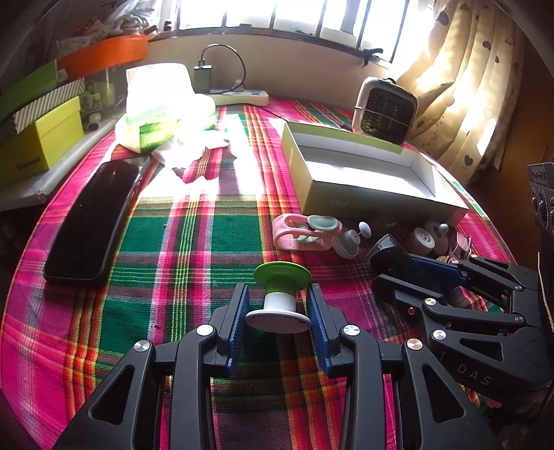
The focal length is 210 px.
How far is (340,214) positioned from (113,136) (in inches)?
14.94

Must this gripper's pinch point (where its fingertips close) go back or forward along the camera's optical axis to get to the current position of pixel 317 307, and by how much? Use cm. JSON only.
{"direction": "back", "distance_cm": 3.4}

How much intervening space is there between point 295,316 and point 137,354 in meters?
0.070

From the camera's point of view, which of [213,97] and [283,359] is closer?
[283,359]

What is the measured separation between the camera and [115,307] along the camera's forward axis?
10.4cm

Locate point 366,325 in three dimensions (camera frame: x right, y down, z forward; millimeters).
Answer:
(60, 60, 125)

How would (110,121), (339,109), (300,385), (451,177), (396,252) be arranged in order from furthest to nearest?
(339,109), (451,177), (110,121), (396,252), (300,385)

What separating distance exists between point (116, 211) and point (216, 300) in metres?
0.117

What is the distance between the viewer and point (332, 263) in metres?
0.156

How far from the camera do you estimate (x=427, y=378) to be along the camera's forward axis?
0.157 feet

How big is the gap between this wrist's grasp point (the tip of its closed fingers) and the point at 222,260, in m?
0.043

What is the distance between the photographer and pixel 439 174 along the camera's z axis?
25.3 centimetres

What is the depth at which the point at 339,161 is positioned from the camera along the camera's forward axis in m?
0.270

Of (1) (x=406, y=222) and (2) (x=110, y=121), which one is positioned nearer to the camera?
(1) (x=406, y=222)

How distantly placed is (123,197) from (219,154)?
12.6 centimetres

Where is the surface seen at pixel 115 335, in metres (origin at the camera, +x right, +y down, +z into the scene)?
(-0.099, 0.061, 0.093)

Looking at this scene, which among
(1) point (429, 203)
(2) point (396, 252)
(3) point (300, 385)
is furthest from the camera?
(1) point (429, 203)

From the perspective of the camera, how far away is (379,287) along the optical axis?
0.133 m

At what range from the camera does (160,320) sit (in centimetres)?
10.8

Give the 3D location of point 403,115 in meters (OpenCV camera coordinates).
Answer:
(0.239, -0.226, 0.302)

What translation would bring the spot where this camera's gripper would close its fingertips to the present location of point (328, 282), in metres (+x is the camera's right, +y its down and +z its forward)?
(0.036, -0.002, 0.014)

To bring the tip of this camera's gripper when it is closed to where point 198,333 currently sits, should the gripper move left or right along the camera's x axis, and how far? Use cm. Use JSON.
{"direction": "left", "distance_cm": 3.1}

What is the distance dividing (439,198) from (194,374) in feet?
1.177

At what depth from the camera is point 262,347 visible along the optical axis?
0.109m

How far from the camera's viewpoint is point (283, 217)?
0.154 meters

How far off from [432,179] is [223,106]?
17.18 inches
